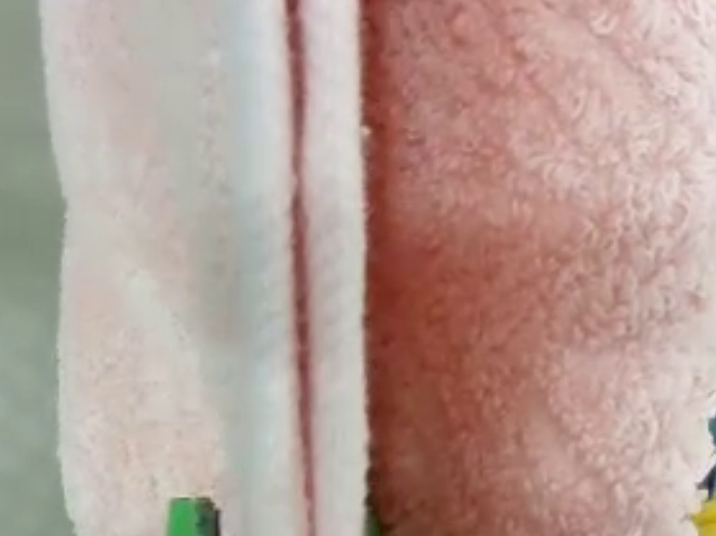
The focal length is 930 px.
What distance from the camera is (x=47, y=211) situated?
461mm

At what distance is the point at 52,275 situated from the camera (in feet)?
1.534

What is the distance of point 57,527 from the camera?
48.9cm

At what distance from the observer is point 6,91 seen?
0.442m

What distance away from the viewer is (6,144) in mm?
447

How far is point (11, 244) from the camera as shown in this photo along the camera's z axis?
17.95 inches
